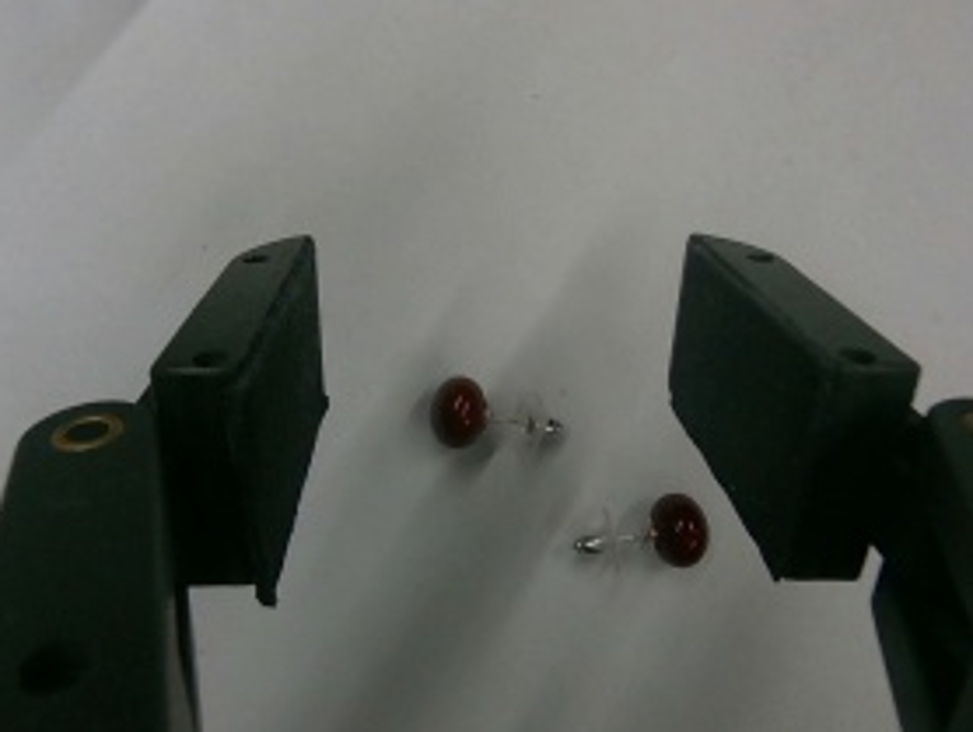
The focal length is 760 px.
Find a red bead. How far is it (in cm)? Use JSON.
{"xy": [460, 408], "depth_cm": 12.3}
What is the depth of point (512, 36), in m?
0.144
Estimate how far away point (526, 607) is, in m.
0.123
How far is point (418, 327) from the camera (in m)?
0.132
